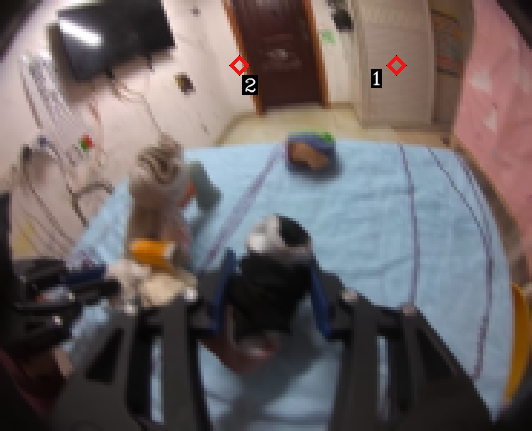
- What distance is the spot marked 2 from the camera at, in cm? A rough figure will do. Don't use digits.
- One hundred ninety-five centimetres
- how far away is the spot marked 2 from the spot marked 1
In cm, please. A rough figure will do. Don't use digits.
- One hundred sixty-nine centimetres
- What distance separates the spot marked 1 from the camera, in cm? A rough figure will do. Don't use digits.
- One hundred sixteen centimetres
